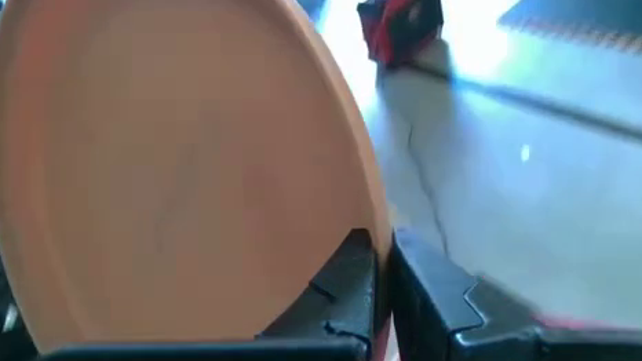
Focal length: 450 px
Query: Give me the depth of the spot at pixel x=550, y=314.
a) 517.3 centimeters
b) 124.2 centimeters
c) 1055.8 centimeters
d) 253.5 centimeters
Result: b
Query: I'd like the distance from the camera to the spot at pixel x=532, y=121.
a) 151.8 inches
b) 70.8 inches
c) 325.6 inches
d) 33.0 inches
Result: b
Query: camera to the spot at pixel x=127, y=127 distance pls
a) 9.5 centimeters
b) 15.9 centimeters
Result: b
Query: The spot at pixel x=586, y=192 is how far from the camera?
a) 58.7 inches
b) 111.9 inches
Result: a
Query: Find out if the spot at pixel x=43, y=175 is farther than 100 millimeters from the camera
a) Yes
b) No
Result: a
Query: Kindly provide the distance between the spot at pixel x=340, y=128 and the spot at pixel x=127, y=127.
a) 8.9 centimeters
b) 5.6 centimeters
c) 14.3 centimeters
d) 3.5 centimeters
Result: a
